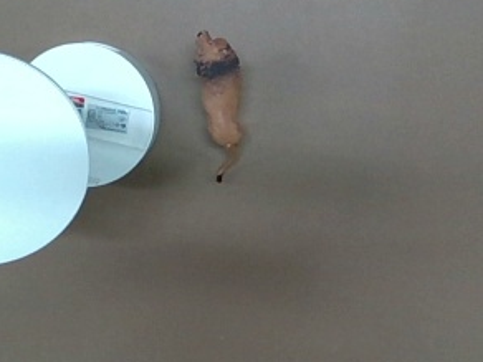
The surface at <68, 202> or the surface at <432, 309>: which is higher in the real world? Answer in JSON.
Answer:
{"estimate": "surface at <68, 202>"}
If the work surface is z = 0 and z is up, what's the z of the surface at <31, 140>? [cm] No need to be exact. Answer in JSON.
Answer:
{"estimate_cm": 22}
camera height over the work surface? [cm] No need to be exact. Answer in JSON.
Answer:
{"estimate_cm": 55}
